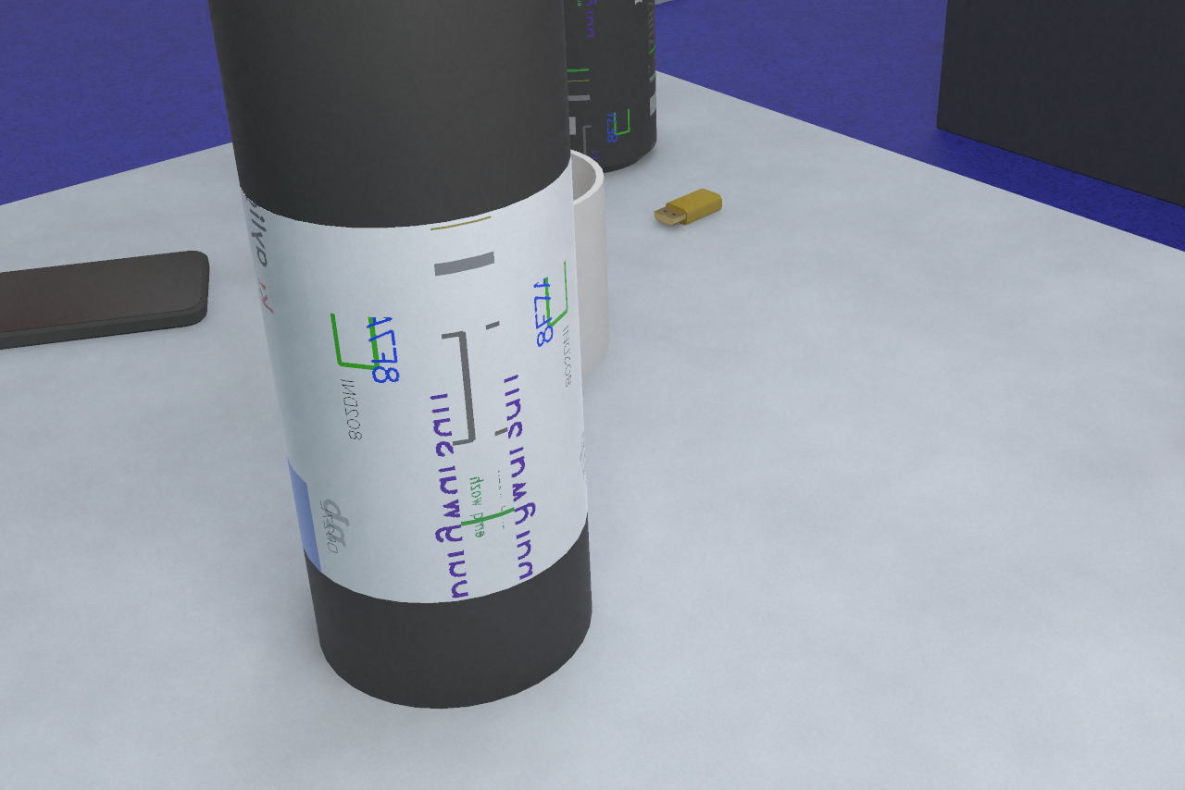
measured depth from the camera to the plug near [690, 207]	71 cm.
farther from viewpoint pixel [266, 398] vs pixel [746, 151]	Pixel [746, 151].
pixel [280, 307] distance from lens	37 cm.
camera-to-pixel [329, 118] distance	33 cm.
